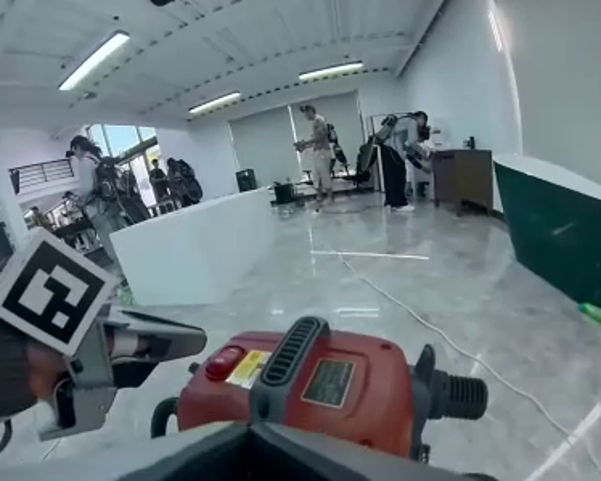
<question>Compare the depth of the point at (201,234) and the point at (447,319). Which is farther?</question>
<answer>The point at (201,234) sits farther back.</answer>
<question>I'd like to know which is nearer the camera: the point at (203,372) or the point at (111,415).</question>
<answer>The point at (203,372).</answer>
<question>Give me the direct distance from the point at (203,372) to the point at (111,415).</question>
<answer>approx 79.8 cm</answer>
